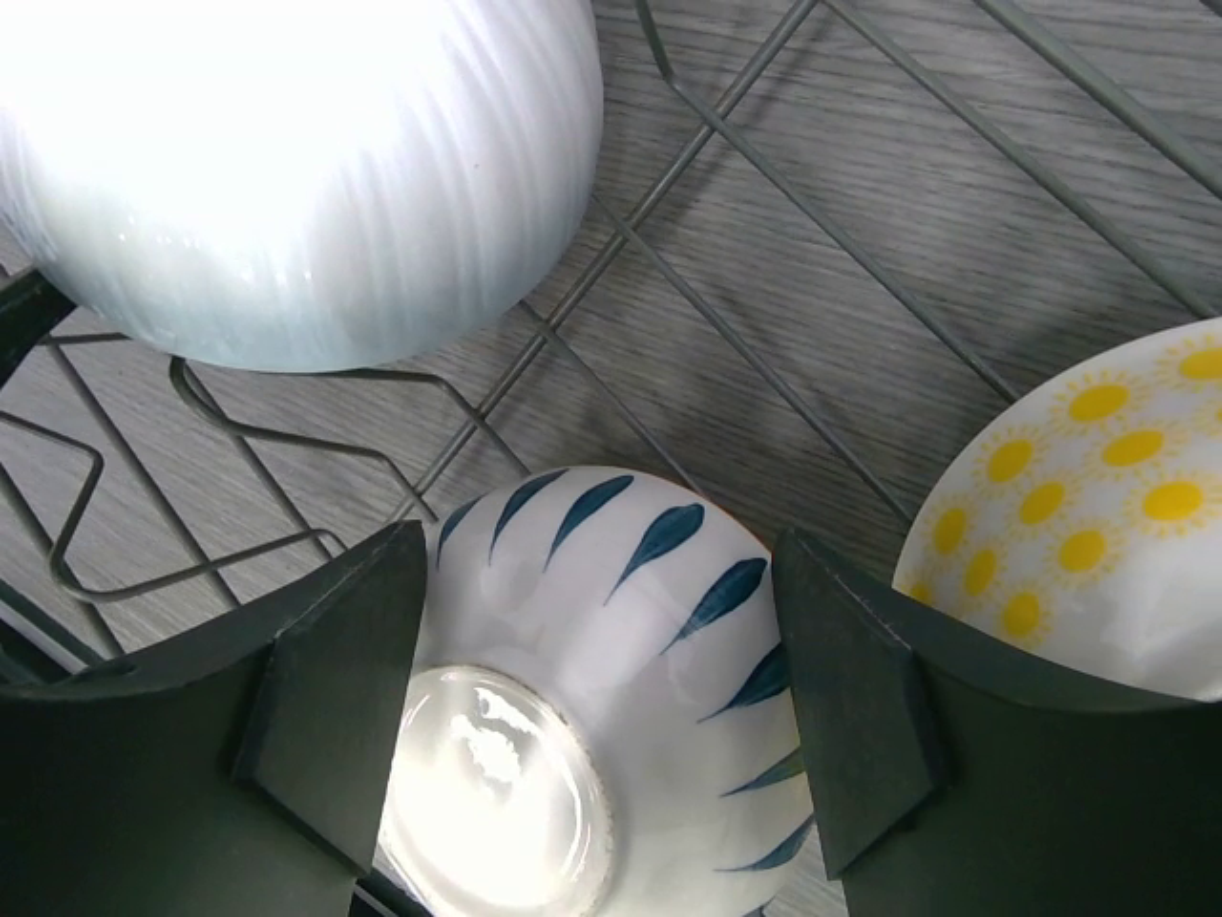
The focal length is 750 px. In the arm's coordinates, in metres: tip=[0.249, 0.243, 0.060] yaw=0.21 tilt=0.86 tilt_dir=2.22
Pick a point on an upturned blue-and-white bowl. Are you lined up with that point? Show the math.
Upturned blue-and-white bowl: at (631, 612)
Spot straight below the gripper: (599, 547)
Offset right in the picture ~ 0.015 m
Offset up in the picture ~ -0.005 m
Picture right, in the arm's axes = (cos(yaw), sin(yaw)) = (cos(0.21), sin(0.21)) = (0.978, 0.208)
Picture up, in the arm's axes = (-sin(yaw), cos(yaw)) = (-0.208, 0.978)
Move = offset right * picture right + offset up * picture up = 0.015 * (0.978, 0.208) + (-0.005) * (-0.208, 0.978) = (0.016, -0.002) m
New position = tip + move = (0.249, 0.243) + (0.016, -0.002) = (0.265, 0.241) m
Length of the move = sqrt(0.016**2 + (-0.002)**2) = 0.016 m
Lined up (within 0.02 m)? 0.016 < 0.02, so yes
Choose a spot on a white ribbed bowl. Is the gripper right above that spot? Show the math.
White ribbed bowl: at (289, 172)
Spot straight below the gripper: (599, 547)
Offset right in the picture ~ -0.026 m
Offset up in the picture ~ 0.063 m
Picture right, in the arm's axes = (cos(yaw), sin(yaw)) = (cos(0.21), sin(0.21)) = (0.978, 0.208)
Picture up, in the arm's axes = (-sin(yaw), cos(yaw)) = (-0.208, 0.978)
Move = offset right * picture right + offset up * picture up = -0.026 * (0.978, 0.208) + 0.063 * (-0.208, 0.978) = (-0.039, 0.056) m
New position = tip + move = (0.249, 0.243) + (-0.039, 0.056) = (0.210, 0.299) m
Length of the move = sqrt((-0.039)**2 + 0.056**2) = 0.068 m
Lined up (within 0.02 m)? 0.068 >= 0.02, so no
